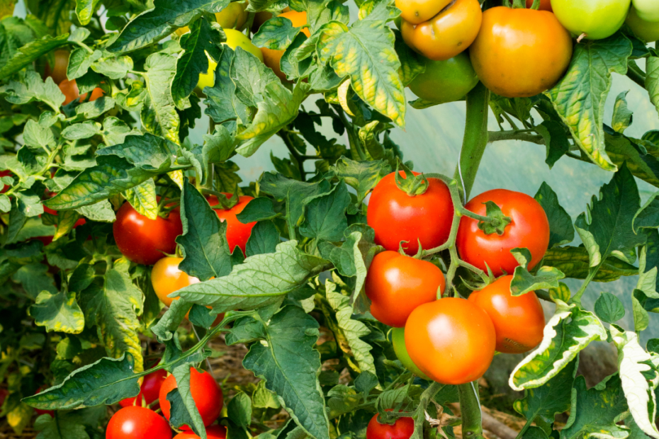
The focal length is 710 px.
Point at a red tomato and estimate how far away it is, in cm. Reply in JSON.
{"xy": [511, 236], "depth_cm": 52.4}
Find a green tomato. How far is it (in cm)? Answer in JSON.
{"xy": [445, 79], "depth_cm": 52.1}
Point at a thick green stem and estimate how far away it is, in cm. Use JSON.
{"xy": [473, 137], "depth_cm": 56.0}
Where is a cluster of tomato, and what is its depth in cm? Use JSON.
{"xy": [420, 280], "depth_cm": 51.8}
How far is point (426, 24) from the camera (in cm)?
47.8
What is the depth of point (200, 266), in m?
0.578
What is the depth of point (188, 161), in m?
0.519
